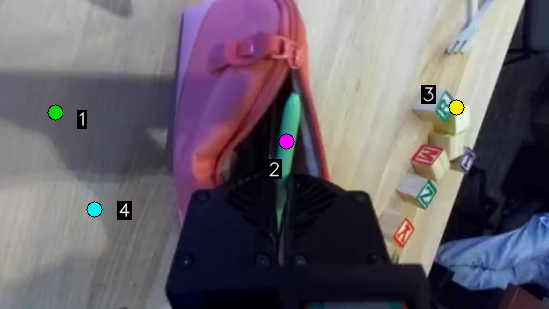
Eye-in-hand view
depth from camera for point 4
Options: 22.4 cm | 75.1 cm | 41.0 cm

22.4 cm

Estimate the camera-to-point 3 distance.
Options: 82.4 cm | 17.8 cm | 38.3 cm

38.3 cm

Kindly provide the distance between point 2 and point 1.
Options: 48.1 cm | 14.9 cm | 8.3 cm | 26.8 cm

14.9 cm

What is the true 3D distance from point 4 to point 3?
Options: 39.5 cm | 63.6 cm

39.5 cm

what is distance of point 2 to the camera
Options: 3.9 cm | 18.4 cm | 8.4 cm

18.4 cm

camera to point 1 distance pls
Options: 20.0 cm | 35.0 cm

20.0 cm

